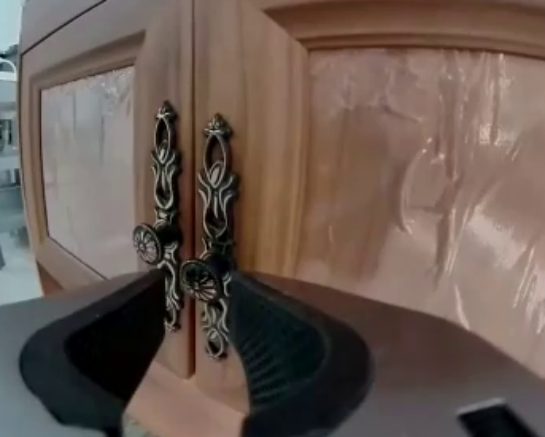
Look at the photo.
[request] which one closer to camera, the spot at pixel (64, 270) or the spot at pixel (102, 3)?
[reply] the spot at pixel (102, 3)
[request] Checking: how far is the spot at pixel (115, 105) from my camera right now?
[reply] 5.2 inches
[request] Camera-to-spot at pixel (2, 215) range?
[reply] 25.4 inches
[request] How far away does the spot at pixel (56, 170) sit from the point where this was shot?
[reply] 7.3 inches
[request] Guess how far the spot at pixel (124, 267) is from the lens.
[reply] 7.1 inches
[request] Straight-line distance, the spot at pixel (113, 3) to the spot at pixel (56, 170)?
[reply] 7.4 inches
